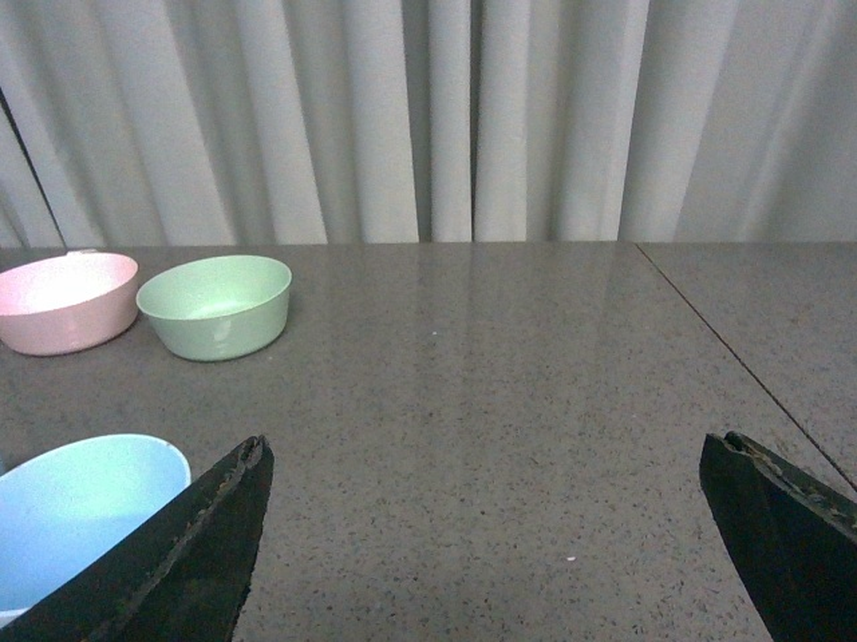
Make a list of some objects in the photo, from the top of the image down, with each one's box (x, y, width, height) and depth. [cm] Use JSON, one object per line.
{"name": "white curtain", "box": [0, 0, 857, 246], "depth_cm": 57.5}
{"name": "pink bowl", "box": [0, 250, 138, 106], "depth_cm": 47.9}
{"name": "green bowl", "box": [137, 255, 155, 106], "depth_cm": 48.1}
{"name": "light blue bowl", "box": [0, 435, 190, 192], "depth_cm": 21.2}

